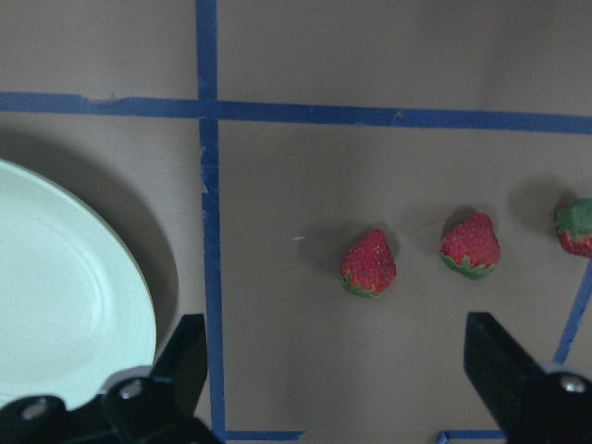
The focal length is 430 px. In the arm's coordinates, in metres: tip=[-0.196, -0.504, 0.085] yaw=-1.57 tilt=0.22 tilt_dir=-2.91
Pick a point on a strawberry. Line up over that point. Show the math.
Strawberry: at (368, 268)
Going straight down, the gripper lands at: (317, 218)
Offset right in the picture ≈ 0.026 m
Offset up in the picture ≈ -0.020 m
Picture right, in the arm's axes = (cos(yaw), sin(yaw)) = (cos(-1.57), sin(-1.57)) = (0.001, -1.000)
Picture up, in the arm's axes = (-sin(yaw), cos(yaw)) = (1.000, 0.001)
Move = offset right * picture right + offset up * picture up = 0.026 * (0.001, -1.000) + (-0.020) * (1.000, 0.001) = (-0.020, -0.026) m
Goal = tip + move = (-0.196, -0.504) + (-0.020, -0.026) = (-0.216, -0.530) m
Distance to move = sqrt((-0.020)^2 + (-0.026)^2) = 0.033 m
Lined up already (within 0.02 m)? 0.033 >= 0.02, so no
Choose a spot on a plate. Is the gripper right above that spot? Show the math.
Plate: at (77, 312)
Going straight down, the gripper lands at: (317, 218)
Offset right in the picture ≈ -0.145 m
Offset up in the picture ≈ -0.053 m
Picture right, in the arm's axes = (cos(yaw), sin(yaw)) = (cos(-1.57), sin(-1.57)) = (0.001, -1.000)
Picture up, in the arm's axes = (-sin(yaw), cos(yaw)) = (1.000, 0.001)
Move = offset right * picture right + offset up * picture up = -0.145 * (0.001, -1.000) + (-0.053) * (1.000, 0.001) = (-0.053, 0.145) m
Goal = tip + move = (-0.196, -0.504) + (-0.053, 0.145) = (-0.249, -0.359) m
Distance to move = sqrt((-0.053)^2 + 0.145^2) = 0.154 m
Lined up (within 0.02 m)? 0.154 >= 0.02, so no
